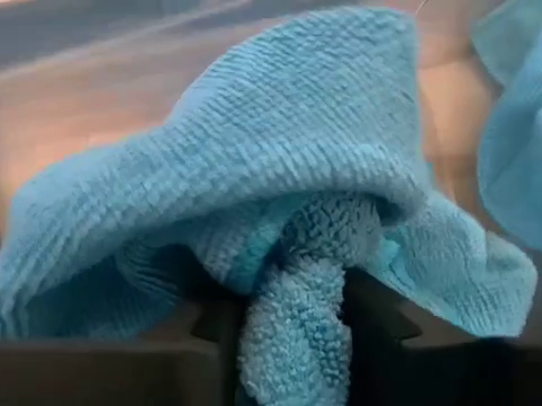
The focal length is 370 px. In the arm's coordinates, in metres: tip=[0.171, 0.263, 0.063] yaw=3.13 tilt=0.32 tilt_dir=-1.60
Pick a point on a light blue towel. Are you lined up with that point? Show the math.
Light blue towel: at (264, 169)
Spot straight below the gripper: (289, 269)
Error right in the image ≈ -0.008 m
Error up in the image ≈ 0.028 m
Image right, in the arm's axes = (cos(yaw), sin(yaw)) = (cos(3.13), sin(3.13)) = (-1.000, 0.012)
Image up, in the arm's axes = (-sin(yaw), cos(yaw)) = (-0.012, -1.000)
Move = error right × image right + error up × image up = -0.008 × (-1.000, 0.012) + 0.028 × (-0.012, -1.000) = (0.008, -0.028) m
New position = tip + move = (0.171, 0.263) + (0.008, -0.028) = (0.179, 0.235) m
Distance to move = √(0.008² + (-0.028)²) = 0.029 m
Lined up (within 0.02 m)? 0.029 ≥ 0.02, so no
